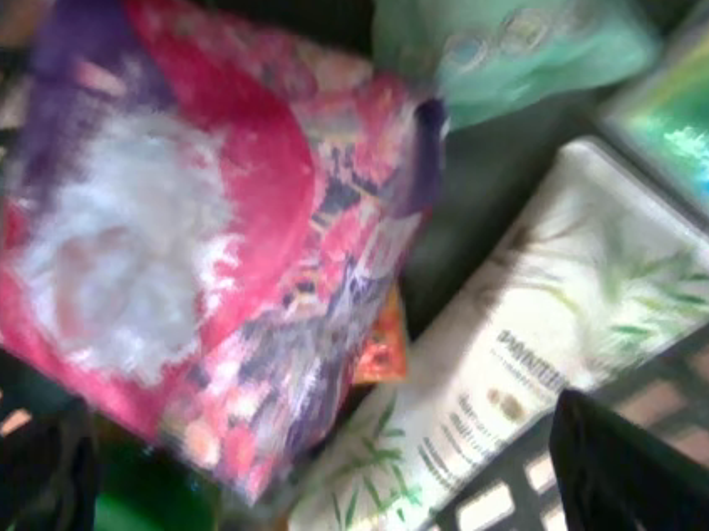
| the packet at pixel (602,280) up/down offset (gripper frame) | down 0.8 inches |
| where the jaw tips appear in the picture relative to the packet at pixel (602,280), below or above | below |
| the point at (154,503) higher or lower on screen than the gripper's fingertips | lower |
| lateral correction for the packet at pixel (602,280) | right |
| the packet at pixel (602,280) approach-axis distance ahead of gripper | 3.2 inches |
